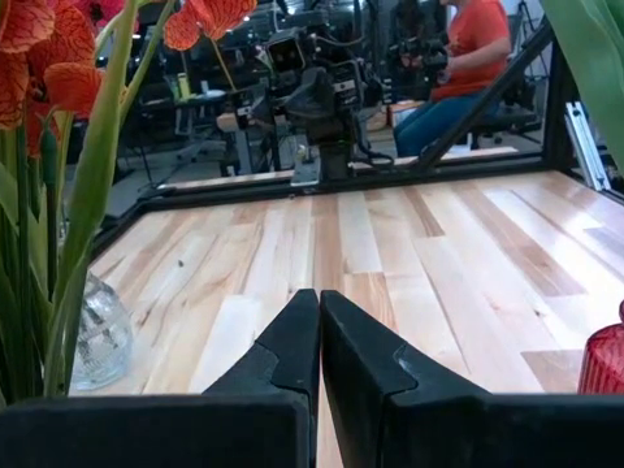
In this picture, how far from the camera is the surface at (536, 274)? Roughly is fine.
44 centimetres
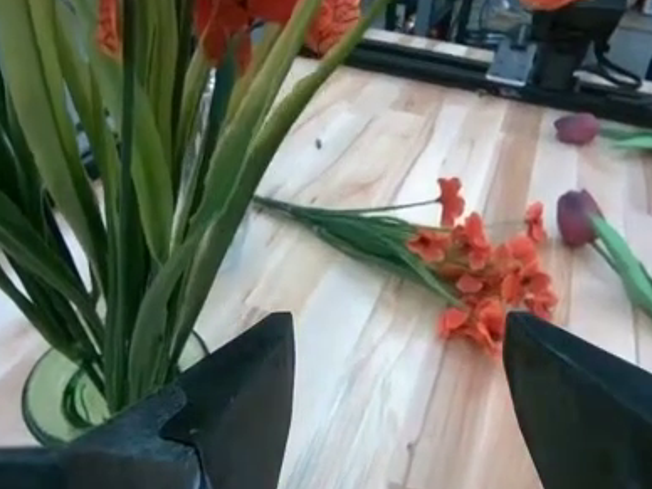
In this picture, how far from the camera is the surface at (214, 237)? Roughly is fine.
12 centimetres
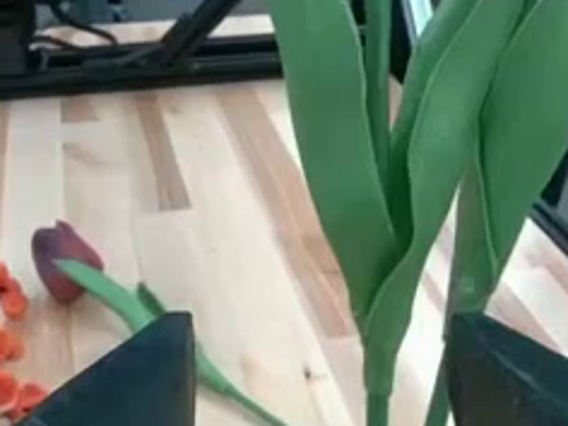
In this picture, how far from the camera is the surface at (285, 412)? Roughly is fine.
39 centimetres
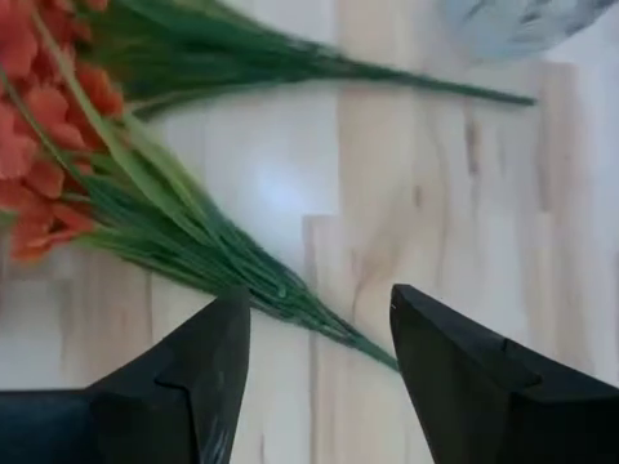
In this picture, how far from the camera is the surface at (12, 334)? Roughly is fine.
18 centimetres
